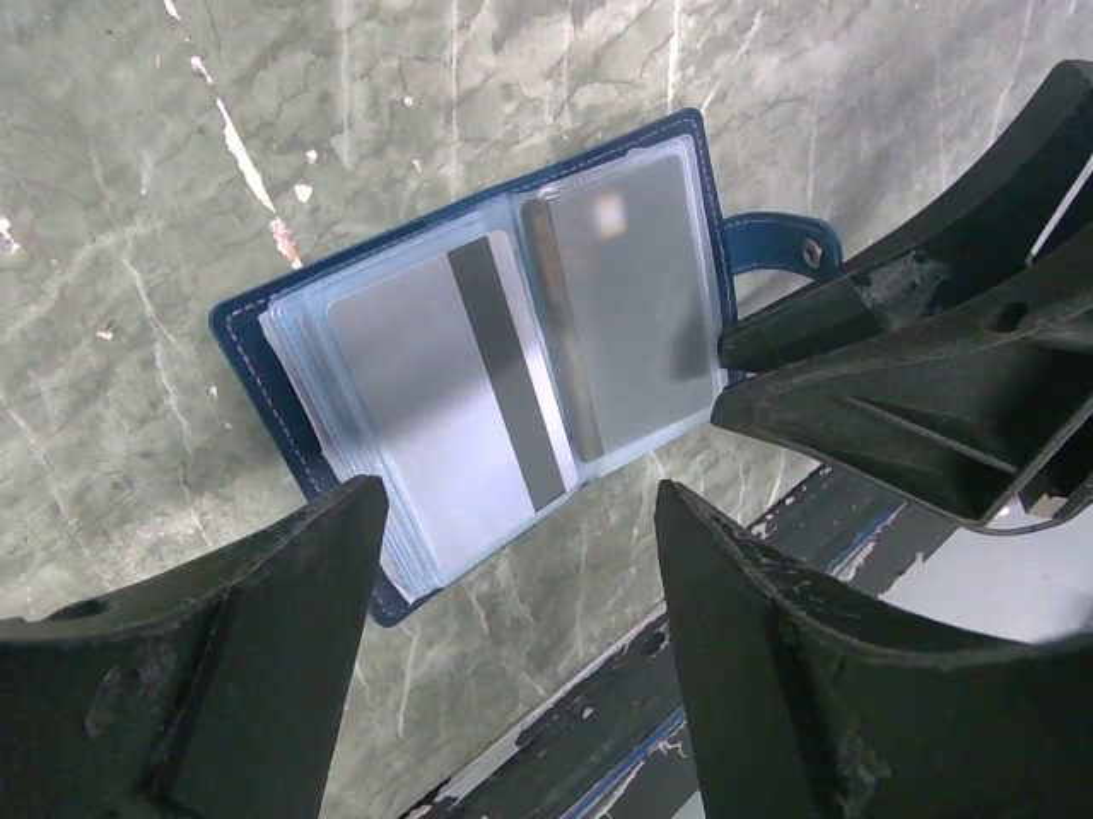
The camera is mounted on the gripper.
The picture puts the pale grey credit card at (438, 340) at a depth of 18 cm.
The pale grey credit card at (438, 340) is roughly 5 cm across.
